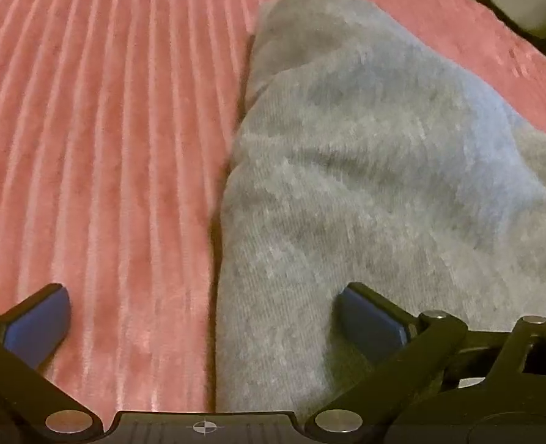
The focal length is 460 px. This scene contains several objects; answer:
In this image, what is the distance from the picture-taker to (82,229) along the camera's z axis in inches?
6.24

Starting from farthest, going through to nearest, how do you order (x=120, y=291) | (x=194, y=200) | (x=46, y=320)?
1. (x=194, y=200)
2. (x=120, y=291)
3. (x=46, y=320)

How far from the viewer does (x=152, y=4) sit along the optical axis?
25.0cm

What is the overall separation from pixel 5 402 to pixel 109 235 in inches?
4.09

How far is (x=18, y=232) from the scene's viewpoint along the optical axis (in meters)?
0.14

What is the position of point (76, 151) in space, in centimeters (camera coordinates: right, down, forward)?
(-8.1, -2.8, 17.4)

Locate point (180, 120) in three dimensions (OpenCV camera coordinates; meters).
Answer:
(-0.043, -0.048, 0.209)

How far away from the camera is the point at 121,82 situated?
20.5 cm

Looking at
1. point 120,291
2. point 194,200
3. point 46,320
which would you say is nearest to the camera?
point 46,320

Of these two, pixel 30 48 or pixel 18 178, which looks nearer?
pixel 18 178

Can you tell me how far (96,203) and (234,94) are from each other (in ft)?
0.34

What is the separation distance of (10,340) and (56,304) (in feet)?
0.08

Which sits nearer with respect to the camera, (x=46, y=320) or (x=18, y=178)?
(x=46, y=320)

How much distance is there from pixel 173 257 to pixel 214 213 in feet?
0.10

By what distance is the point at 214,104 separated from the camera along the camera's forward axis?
8.82 inches

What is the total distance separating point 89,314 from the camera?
14.3cm

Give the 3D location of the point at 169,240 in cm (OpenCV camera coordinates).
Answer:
(-3.9, 0.7, 17.2)

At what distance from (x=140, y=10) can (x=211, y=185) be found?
0.426ft

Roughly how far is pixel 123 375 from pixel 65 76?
14.0 centimetres

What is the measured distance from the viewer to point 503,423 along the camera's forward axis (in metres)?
0.06

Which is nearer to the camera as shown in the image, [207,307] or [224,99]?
[207,307]

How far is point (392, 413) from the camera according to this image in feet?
0.23

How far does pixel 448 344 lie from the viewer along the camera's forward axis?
0.297 feet
